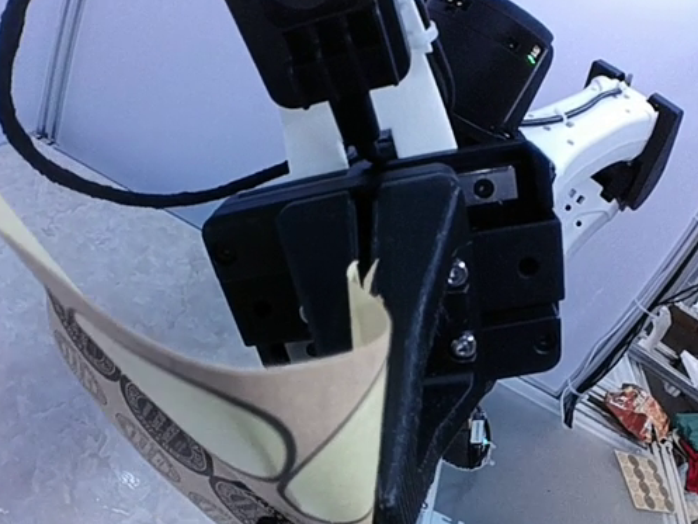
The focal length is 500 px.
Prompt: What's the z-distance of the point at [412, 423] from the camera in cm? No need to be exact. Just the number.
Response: 8

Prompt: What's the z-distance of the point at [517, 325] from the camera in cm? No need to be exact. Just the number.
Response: 13

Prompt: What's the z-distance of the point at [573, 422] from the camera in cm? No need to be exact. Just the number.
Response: 70

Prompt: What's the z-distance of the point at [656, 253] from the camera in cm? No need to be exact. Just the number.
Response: 62

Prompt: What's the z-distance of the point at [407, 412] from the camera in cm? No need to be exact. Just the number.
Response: 8

